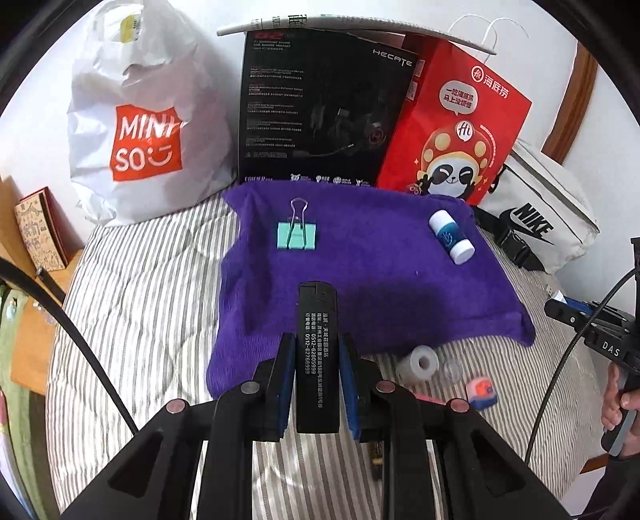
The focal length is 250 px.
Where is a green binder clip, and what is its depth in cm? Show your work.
Pixel: (294, 235)
Endpoints: (278, 223), (313, 224)
Size in pixels = √((313 − 278)² + (224 − 223)²) = 35 px
Physical size ≈ 3.8 cm
Depth = focal length × physical size / size in pixels = 250 × 3.8 / 35 = 27.1 cm
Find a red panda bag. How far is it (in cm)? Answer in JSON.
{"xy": [461, 120], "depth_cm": 25.8}
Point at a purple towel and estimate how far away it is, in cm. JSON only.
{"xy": [403, 295], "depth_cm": 25.6}
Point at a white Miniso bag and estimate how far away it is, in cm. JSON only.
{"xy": [150, 139], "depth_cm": 16.9}
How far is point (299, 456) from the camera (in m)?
0.153
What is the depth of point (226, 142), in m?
0.265
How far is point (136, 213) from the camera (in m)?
0.244
